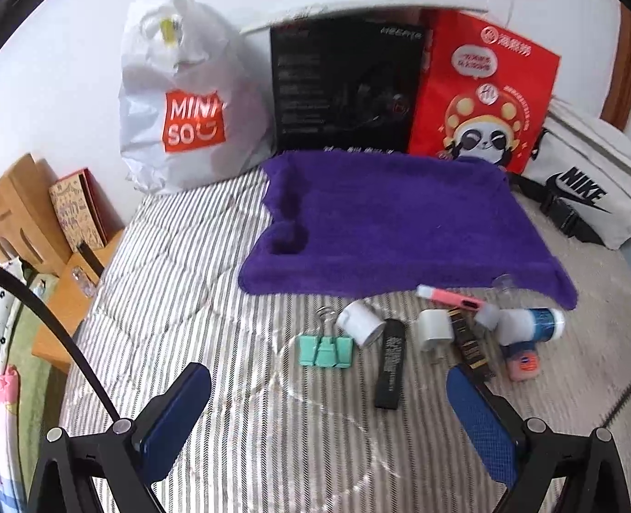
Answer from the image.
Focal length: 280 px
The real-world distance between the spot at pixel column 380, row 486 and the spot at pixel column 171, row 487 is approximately 6.6 in.
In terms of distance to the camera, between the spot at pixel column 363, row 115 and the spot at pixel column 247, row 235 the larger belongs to the spot at pixel column 363, row 115.
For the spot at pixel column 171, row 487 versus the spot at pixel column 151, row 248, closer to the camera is the spot at pixel column 171, row 487.
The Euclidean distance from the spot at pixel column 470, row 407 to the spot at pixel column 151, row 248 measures 14.6 in.
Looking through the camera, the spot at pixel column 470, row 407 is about 3.1 in away.
